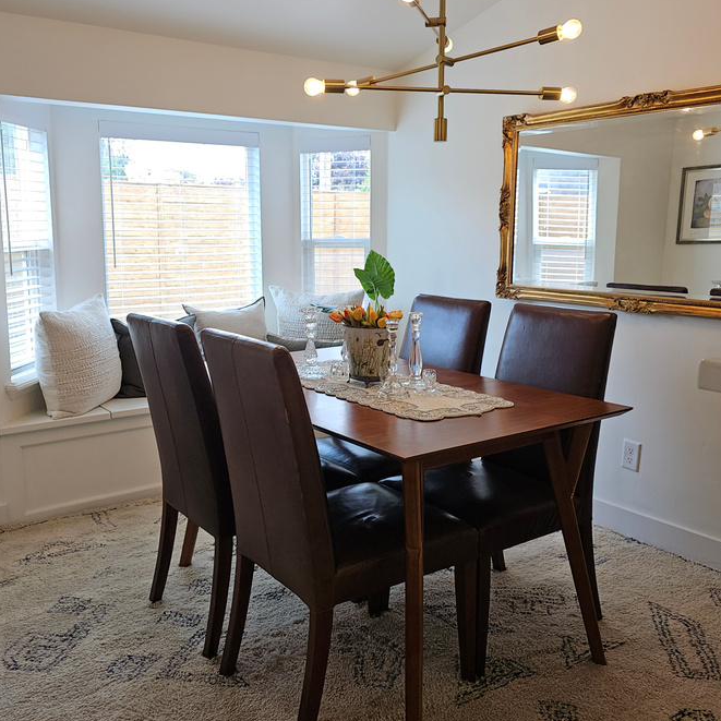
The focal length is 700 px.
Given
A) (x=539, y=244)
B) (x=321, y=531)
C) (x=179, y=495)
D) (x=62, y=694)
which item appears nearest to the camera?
(x=321, y=531)

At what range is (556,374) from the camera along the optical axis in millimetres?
2515

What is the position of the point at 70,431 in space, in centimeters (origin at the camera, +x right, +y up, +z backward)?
(-137, -33, -327)

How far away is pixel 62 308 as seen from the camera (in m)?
3.73

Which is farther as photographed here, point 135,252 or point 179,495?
point 135,252

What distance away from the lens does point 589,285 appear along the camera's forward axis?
3206 mm

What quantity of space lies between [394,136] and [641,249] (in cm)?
186

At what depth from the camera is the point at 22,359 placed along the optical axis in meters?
3.42

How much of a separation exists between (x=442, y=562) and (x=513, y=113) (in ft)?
7.83

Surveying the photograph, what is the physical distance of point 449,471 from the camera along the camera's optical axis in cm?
246

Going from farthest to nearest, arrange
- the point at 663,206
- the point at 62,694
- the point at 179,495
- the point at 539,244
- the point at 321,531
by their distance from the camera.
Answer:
the point at 539,244
the point at 663,206
the point at 179,495
the point at 62,694
the point at 321,531

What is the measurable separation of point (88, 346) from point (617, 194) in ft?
8.37

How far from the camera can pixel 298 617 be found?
2.46 metres

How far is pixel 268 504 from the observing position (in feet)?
6.05

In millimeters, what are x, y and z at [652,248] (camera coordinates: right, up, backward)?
(1222, 471, -2931)

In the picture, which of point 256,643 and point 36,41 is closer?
point 256,643

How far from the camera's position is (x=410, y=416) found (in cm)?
208

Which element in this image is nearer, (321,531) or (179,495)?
(321,531)

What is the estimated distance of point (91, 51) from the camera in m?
3.09

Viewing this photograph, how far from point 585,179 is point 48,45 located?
2.47 metres

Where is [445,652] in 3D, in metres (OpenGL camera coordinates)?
(0.27, -0.94, -2.26)

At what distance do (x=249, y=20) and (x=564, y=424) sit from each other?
2467 millimetres

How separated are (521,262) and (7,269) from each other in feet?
8.19
